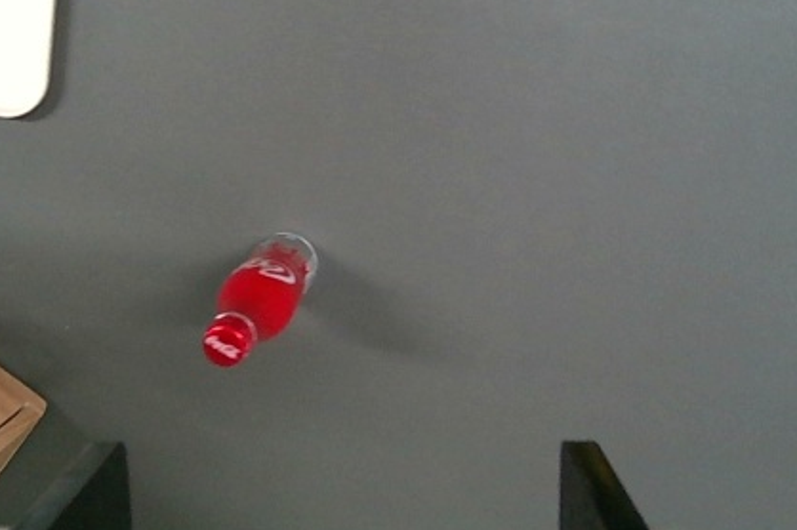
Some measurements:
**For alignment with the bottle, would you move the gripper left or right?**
Horizontally, the bottle is offset from the gripper to the left.

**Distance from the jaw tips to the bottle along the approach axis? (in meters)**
The fingertips would draw level with the bottle after a forward move of 0.328 meters.

